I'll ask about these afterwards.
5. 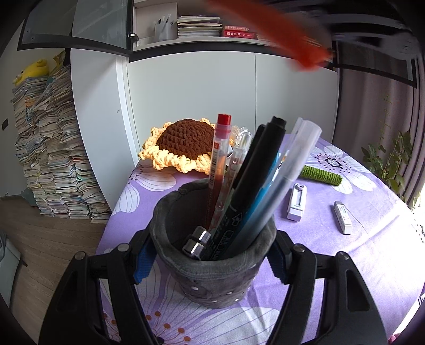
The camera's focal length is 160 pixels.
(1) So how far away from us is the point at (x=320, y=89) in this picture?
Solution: 61.3 centimeters.
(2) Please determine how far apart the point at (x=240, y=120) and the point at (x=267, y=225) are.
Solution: 63.6 centimeters.
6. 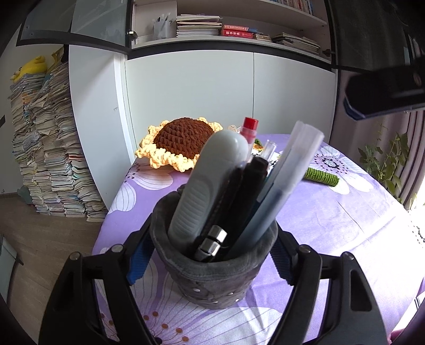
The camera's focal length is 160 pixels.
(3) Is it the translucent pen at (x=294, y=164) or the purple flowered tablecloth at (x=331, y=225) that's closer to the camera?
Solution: The translucent pen.
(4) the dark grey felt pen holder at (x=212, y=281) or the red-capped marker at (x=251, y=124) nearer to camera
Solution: The dark grey felt pen holder.
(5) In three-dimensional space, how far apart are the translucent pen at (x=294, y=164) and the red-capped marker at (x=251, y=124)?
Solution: 3.5 centimeters.
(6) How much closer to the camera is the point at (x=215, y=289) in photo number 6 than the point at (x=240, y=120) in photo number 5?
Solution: 59.1 centimeters.
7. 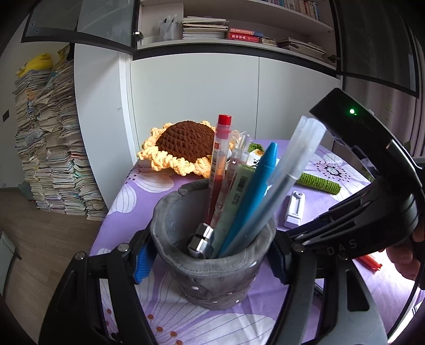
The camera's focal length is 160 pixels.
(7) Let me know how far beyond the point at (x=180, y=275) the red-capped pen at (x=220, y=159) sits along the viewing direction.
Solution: 2.1 centimeters.
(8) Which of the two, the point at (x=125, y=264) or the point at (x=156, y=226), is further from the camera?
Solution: The point at (x=156, y=226).
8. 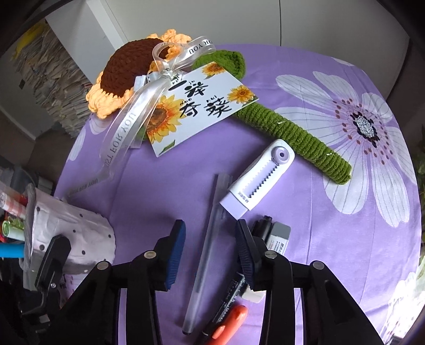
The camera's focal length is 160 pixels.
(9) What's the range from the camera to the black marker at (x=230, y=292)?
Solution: 10.0 centimeters.
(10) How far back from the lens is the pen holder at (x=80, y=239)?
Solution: 9.6 centimeters.
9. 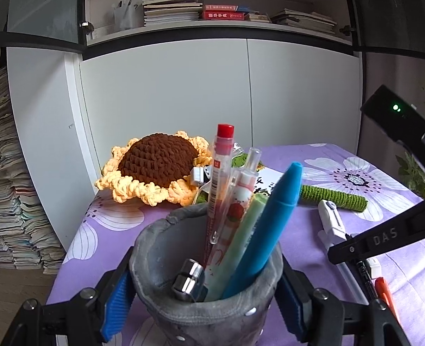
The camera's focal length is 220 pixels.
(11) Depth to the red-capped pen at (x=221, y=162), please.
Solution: 9.3 centimeters.
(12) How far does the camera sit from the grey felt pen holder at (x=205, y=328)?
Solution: 6.2 centimeters.
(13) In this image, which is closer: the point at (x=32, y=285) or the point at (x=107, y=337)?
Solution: The point at (x=107, y=337).
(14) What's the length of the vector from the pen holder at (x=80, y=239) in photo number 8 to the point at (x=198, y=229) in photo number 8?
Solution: 10.3 centimeters.
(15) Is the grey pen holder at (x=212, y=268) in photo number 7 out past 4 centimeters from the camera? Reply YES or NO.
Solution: YES.
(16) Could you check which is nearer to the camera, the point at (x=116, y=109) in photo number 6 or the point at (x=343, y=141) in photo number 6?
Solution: The point at (x=116, y=109) in photo number 6.
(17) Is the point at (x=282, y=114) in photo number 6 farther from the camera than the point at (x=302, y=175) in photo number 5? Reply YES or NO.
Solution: YES.
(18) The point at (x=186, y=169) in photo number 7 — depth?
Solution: 26.0 centimeters.
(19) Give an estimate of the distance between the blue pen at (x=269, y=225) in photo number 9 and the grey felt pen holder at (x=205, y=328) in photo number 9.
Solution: 4.4 centimeters.
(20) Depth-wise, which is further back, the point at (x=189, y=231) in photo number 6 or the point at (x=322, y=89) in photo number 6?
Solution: The point at (x=322, y=89) in photo number 6.
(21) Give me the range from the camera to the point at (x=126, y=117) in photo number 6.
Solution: 56.7 centimeters.
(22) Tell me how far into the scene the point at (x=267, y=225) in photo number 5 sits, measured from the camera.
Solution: 8.2 centimeters.
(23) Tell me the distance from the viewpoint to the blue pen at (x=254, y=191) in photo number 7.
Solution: 7.9 centimeters.
